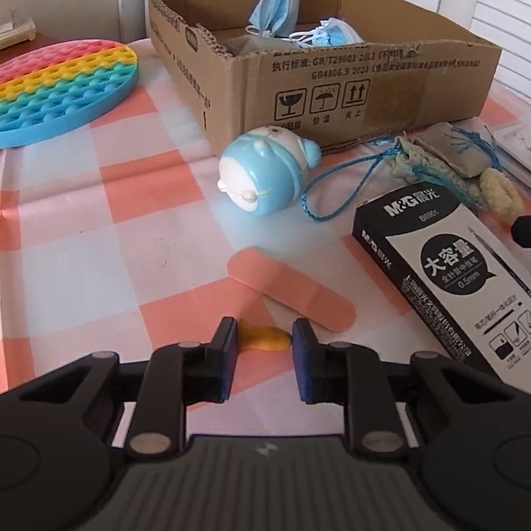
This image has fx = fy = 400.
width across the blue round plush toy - 4 centimetres
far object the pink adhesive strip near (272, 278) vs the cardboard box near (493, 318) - the pink adhesive strip
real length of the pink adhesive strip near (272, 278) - 7 centimetres
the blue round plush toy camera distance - 19 centimetres
